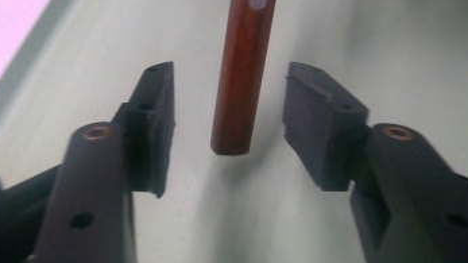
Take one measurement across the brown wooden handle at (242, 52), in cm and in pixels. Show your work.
Actual size ≈ 1.3 cm
Edges: (224, 49), (264, 56)
Size in the image = sqrt((264 - 224)^2 + (56 - 49)^2) = 41 px
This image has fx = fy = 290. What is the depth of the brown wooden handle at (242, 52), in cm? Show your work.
Depth = focal length * actual size / size in the image = 290 * 1.3 / 41 = 9.2 cm
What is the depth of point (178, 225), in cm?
13.0
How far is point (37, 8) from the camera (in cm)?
20.7
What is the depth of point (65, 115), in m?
0.163
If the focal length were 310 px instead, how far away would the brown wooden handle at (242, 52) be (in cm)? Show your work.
Depth = focal length * actual size / size in the image = 310 * 1.3 / 41 = 9.8 cm
